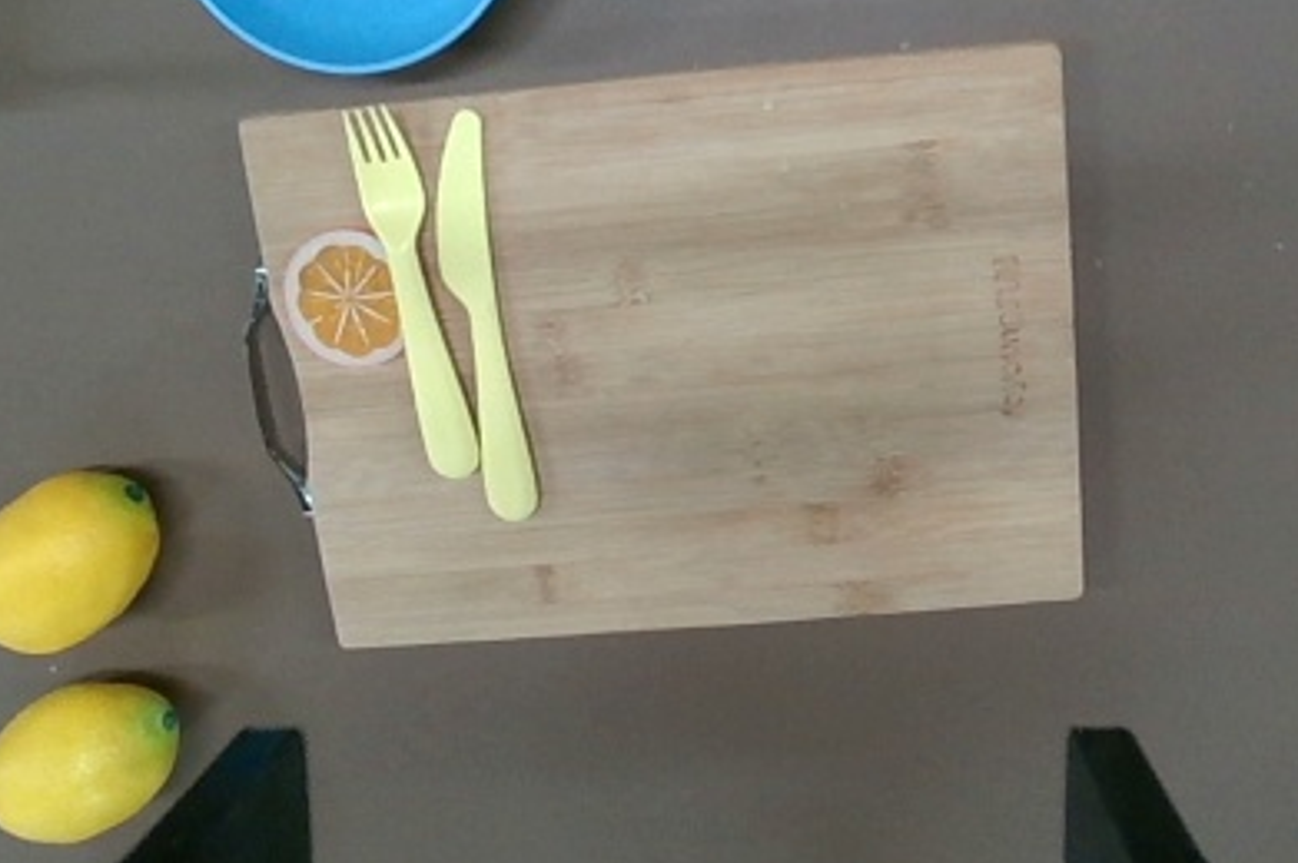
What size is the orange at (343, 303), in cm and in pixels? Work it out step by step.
Actual size ≈ 5.6 cm
Endpoints: (343, 230), (343, 363)
Apparent size = 363 − 230 = 133 px
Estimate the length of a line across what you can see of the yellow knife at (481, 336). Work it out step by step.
Actual size ≈ 16.7 cm
Endpoints: (450, 129), (510, 519)
Apparent size = √((510 − 450)² + (519 − 129)²) = 395 px
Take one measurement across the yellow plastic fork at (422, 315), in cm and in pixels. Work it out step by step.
Actual size ≈ 15.7 cm
Endpoints: (371, 109), (463, 476)
Apparent size = √((463 − 371)² + (476 − 109)²) = 378 px
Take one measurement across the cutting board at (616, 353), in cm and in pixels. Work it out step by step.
Actual size ≈ 32.4 cm
Endpoints: (295, 376), (1070, 321)
Apparent size = √((1070 − 295)² + (376 − 321)²) = 777 px
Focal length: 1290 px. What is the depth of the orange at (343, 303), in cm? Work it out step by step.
Depth = focal length × actual size ÷ apparent size = 1290 × 5.6 ÷ 133 = 54.3 cm
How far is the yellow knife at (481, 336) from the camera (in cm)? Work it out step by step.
Depth = focal length × actual size ÷ apparent size = 1290 × 16.7 ÷ 395 = 54.5 cm
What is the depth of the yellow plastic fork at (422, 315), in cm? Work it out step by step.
Depth = focal length × actual size ÷ apparent size = 1290 × 15.7 ÷ 378 = 53.6 cm
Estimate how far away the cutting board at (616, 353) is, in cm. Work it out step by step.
Depth = focal length × actual size ÷ apparent size = 1290 × 32.4 ÷ 777 = 53.8 cm
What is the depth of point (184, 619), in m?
0.58
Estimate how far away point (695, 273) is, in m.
0.52
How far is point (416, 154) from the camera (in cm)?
51.7
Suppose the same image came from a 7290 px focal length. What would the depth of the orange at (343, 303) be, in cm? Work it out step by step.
Depth = focal length × actual size ÷ apparent size = 7290 × 5.6 ÷ 133 = 306.9 cm
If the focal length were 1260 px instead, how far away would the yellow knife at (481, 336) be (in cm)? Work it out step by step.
Depth = focal length × actual size ÷ apparent size = 1260 × 16.7 ÷ 395 = 53.3 cm
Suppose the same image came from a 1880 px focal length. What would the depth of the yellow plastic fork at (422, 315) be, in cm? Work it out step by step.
Depth = focal length × actual size ÷ apparent size = 1880 × 15.7 ÷ 378 = 78.1 cm
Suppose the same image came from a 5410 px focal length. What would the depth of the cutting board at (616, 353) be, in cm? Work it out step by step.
Depth = focal length × actual size ÷ apparent size = 5410 × 32.4 ÷ 777 = 225.6 cm
